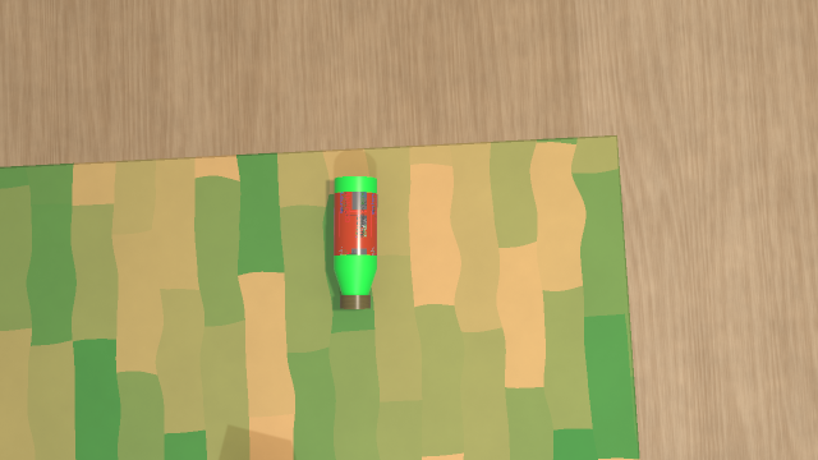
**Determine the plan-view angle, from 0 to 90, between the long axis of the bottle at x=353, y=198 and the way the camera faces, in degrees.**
About 3 degrees.

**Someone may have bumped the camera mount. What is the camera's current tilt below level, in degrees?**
About 86 degrees.

